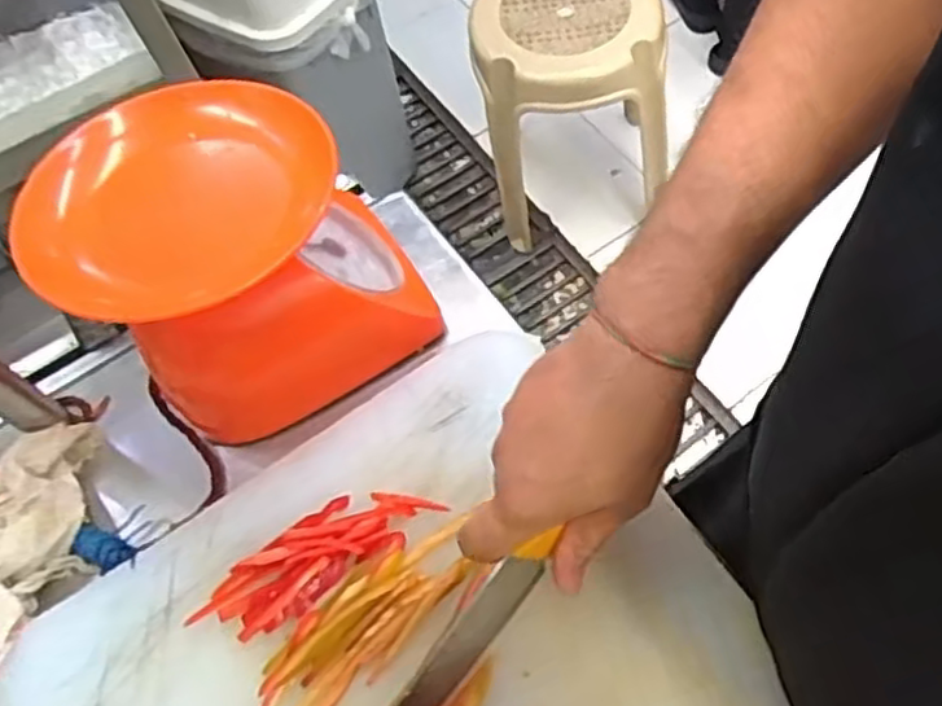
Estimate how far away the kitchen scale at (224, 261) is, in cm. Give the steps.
Endpoints: (113, 106), (309, 418)
Physical size ≈ 22.0 cm
Apparent size = sqrt((309 - 113)^2 + (418 - 106)^2) = 368 px
Focal length ≈ 850 px
Depth = focal length * physical size / apparent size = 850 * 22.0 / 368 = 50.8 cm
